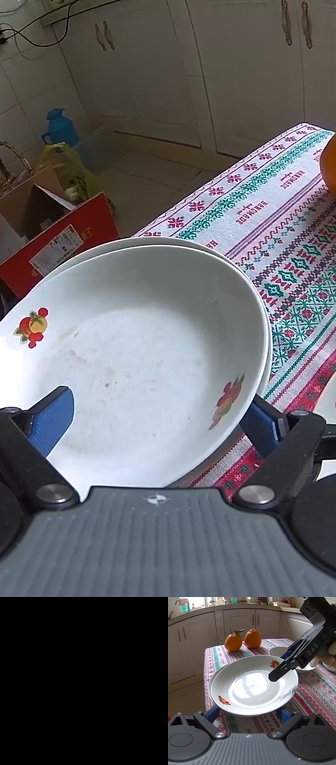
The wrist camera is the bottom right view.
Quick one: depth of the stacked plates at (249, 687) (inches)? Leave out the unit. 8.1
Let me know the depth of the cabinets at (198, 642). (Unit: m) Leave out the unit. 0.844
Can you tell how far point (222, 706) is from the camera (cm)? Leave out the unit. 14.1
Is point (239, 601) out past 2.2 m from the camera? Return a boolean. False
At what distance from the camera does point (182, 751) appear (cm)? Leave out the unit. 3.4
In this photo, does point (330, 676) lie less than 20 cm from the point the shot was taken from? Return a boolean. False
